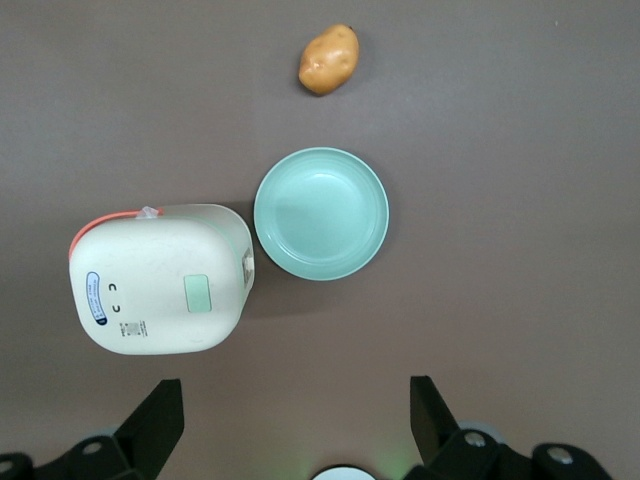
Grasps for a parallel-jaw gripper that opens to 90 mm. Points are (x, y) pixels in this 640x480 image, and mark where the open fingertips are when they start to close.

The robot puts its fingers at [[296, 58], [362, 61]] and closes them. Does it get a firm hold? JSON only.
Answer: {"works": true}

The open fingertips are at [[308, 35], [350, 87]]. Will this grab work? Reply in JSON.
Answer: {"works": true}

